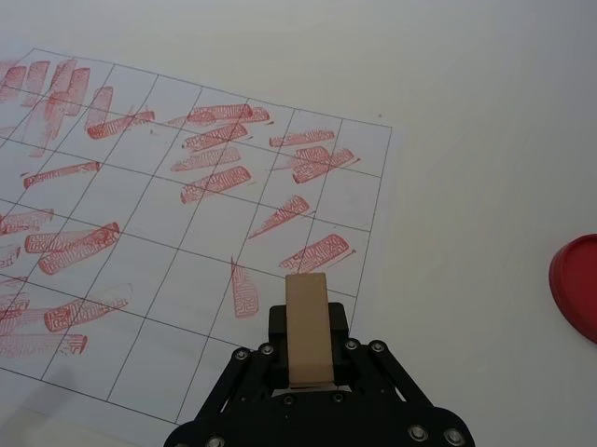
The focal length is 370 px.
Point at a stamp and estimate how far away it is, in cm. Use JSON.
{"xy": [295, 205], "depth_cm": 20.3}
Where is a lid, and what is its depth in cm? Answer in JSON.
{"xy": [573, 270], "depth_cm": 19.0}
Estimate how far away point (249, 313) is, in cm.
18.5
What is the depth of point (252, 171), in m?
0.21
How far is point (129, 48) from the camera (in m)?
0.24
